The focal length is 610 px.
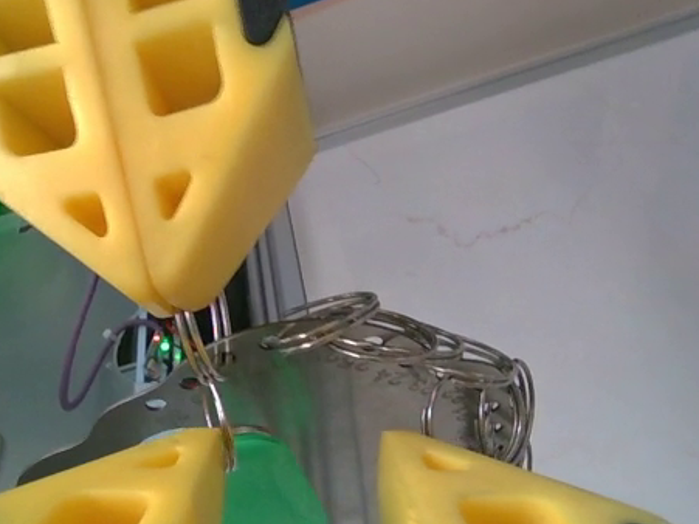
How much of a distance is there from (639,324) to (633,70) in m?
0.34

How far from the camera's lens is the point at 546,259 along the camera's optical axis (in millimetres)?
544

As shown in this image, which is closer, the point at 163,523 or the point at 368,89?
the point at 163,523

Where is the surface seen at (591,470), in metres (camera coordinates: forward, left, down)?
(0.424, -0.160, 0.138)

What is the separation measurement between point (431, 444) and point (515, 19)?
777 millimetres

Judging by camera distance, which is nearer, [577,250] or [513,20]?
[577,250]

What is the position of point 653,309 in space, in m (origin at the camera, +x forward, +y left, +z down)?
(0.492, -0.233, 0.036)

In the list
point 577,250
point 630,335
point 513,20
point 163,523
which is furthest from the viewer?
point 513,20

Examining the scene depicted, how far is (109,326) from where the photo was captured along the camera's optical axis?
606mm

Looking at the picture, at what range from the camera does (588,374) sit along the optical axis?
0.47m

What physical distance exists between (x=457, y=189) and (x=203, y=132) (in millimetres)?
566

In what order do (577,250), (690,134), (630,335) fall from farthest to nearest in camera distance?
(690,134)
(577,250)
(630,335)

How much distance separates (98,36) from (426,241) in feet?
1.72

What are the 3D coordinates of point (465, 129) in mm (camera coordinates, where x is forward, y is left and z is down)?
(681, -127, -147)

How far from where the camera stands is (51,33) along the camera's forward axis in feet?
0.26

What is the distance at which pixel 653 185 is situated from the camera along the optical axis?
571 millimetres

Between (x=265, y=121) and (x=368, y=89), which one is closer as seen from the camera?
(x=265, y=121)

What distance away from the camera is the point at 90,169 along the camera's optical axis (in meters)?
0.07

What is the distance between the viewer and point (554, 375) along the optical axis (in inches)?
18.66

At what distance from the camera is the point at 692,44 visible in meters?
0.69

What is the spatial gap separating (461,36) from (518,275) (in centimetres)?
37.0

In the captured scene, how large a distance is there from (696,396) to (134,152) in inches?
18.30

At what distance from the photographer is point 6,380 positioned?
58.9cm
